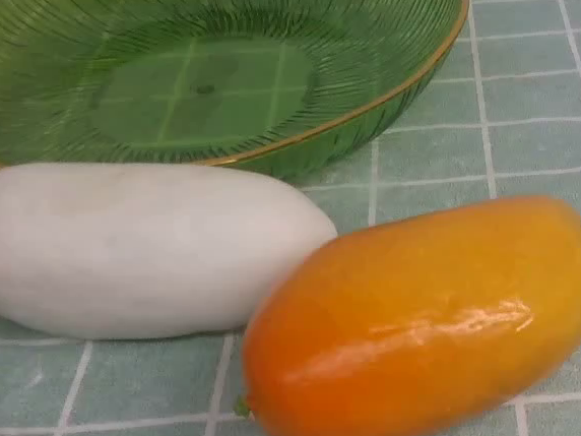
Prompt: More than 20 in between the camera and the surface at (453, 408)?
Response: no

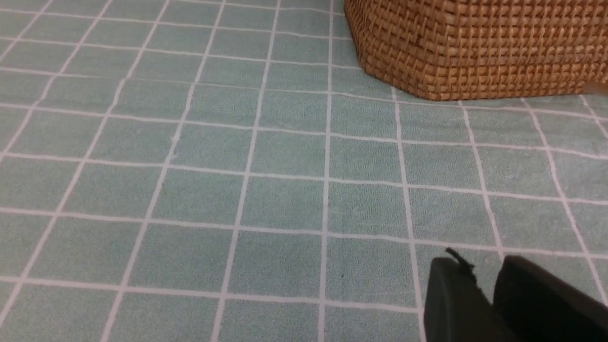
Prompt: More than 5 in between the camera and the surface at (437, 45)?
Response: yes

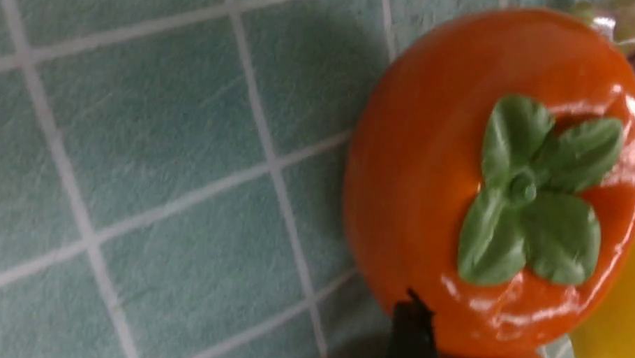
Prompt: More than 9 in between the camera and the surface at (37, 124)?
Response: no

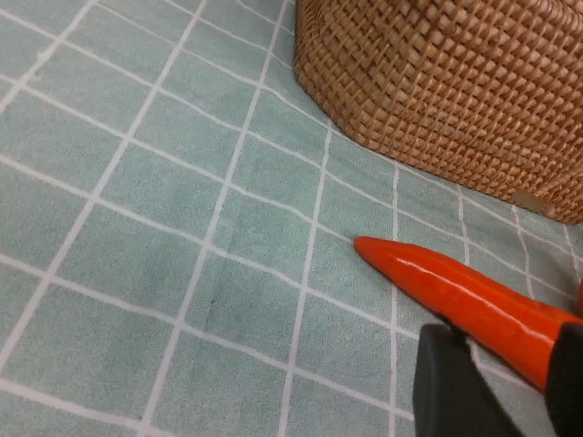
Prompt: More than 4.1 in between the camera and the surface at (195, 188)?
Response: yes

